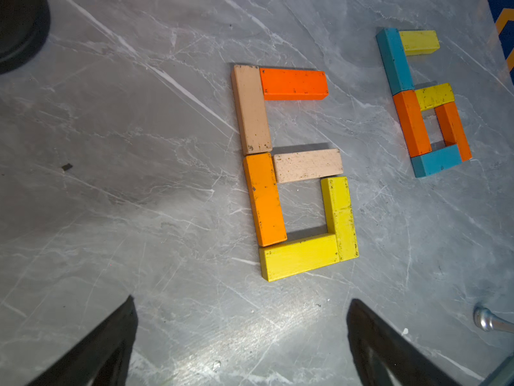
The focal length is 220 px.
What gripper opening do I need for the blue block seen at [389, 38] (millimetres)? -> 33 millimetres
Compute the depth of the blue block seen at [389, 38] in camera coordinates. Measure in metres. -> 0.315 metres
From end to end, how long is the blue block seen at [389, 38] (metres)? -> 0.090 metres
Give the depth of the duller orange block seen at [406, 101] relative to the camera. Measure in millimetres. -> 310 millimetres
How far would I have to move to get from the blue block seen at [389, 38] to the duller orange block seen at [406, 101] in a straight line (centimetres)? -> 9.1 centimetres
